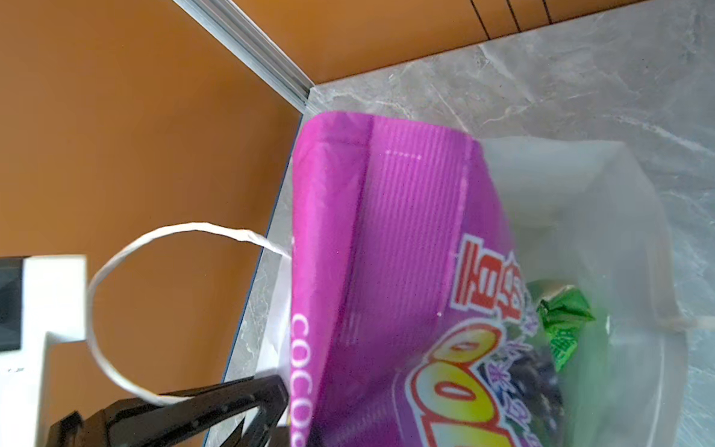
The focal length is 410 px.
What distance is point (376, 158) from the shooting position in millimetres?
96

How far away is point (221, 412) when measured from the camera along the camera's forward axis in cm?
17.6

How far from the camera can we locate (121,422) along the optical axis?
15.6 centimetres

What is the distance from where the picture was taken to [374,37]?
0.619 meters

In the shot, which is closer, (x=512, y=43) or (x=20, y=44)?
(x=20, y=44)

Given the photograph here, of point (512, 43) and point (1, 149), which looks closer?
point (1, 149)

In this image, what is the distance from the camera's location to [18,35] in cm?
41.4

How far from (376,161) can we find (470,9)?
1.725 ft

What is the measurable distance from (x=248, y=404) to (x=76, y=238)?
0.431m

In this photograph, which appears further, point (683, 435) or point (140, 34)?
point (140, 34)

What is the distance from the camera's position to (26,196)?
0.429 meters

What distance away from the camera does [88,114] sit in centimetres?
47.9

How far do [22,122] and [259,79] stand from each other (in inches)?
14.94

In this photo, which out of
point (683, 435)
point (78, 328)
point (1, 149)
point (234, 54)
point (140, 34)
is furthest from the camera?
point (234, 54)

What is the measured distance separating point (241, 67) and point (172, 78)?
0.444 feet

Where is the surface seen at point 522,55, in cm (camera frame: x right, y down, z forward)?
(19.3, -19.1, 52.5)

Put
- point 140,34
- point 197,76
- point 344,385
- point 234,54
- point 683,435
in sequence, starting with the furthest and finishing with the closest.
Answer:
point 234,54, point 197,76, point 140,34, point 683,435, point 344,385

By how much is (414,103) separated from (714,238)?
13.57 inches

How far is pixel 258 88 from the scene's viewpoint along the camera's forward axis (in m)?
0.702

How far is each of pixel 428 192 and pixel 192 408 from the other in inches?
5.51

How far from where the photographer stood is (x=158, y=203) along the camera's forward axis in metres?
0.562

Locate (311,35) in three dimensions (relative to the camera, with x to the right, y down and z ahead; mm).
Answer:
(-79, -284, 646)

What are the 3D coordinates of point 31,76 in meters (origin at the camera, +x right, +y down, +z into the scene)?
(-0.389, -0.165, 0.426)
